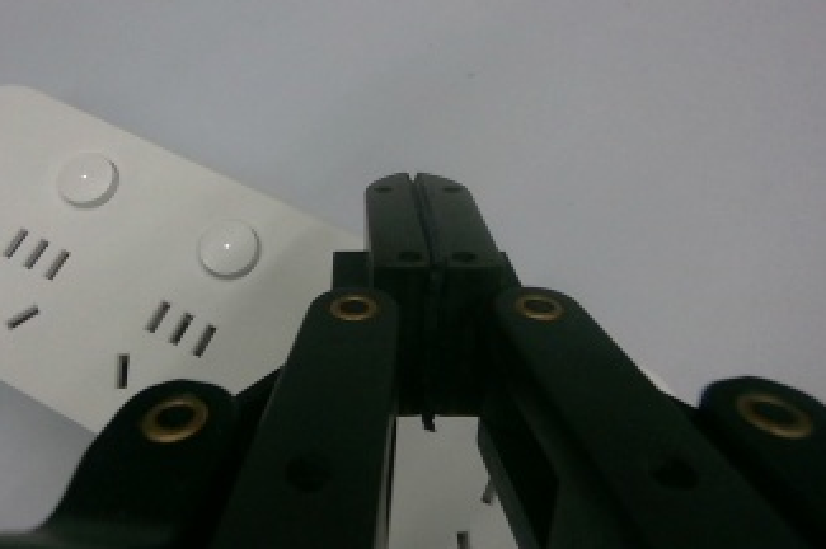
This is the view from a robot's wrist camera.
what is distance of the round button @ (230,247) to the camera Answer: 137 mm
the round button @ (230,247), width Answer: 15 mm
